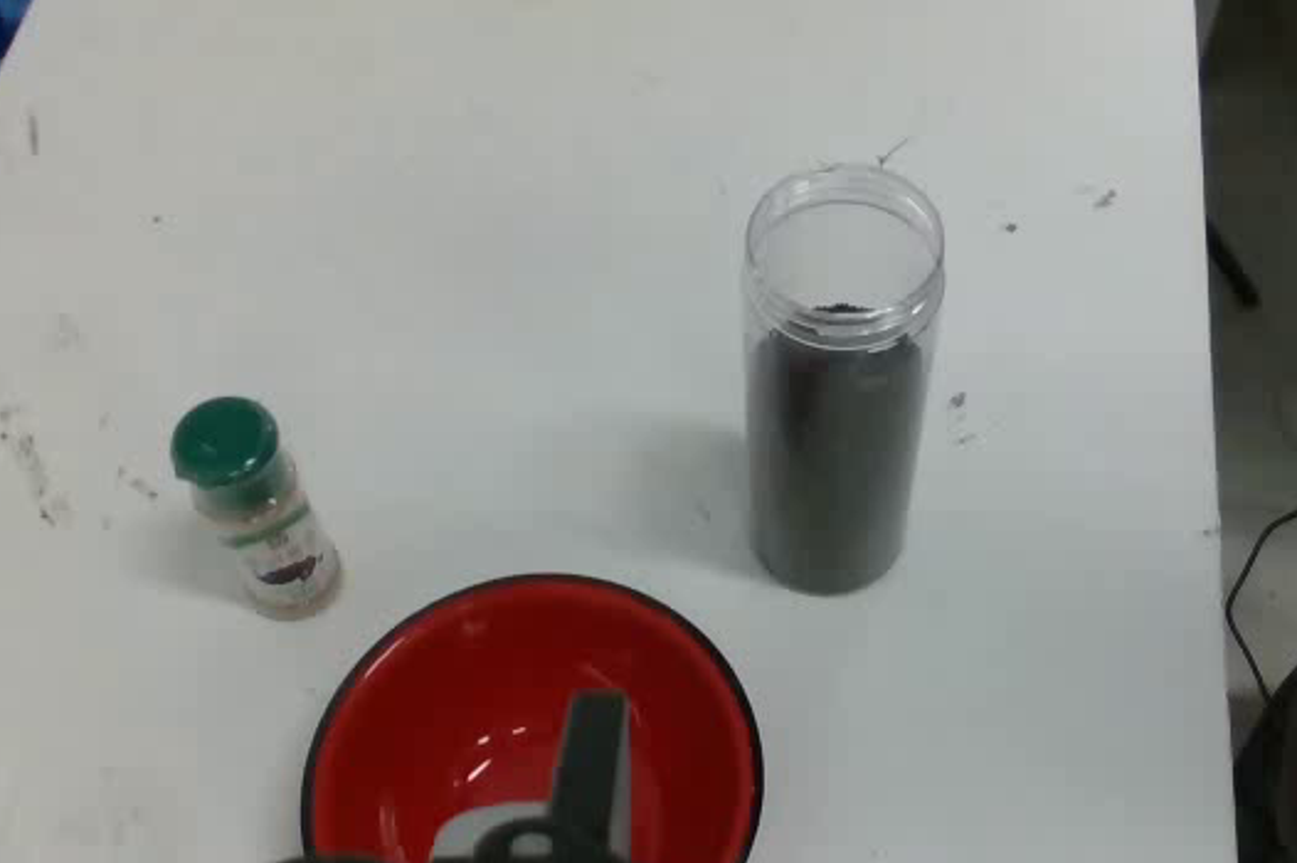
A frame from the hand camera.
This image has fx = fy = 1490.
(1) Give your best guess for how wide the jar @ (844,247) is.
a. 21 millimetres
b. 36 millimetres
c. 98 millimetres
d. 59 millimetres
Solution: d
